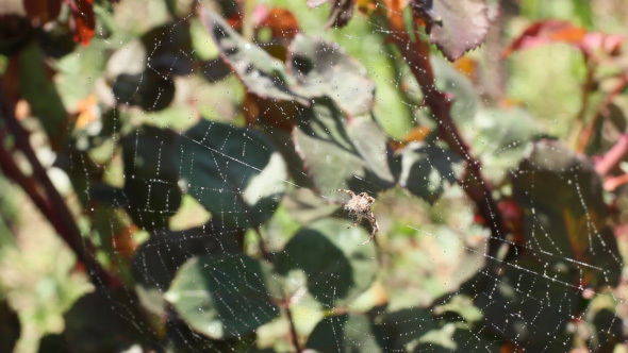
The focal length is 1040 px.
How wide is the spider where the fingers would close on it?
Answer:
0.3 inches.
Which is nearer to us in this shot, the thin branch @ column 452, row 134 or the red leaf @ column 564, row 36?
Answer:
The thin branch.
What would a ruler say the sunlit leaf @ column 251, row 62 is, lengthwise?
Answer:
1.6 inches.
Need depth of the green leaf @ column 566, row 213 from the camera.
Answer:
12.6 inches.
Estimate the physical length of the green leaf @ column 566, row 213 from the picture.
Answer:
1.9 inches.
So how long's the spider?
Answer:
0.6 inches.
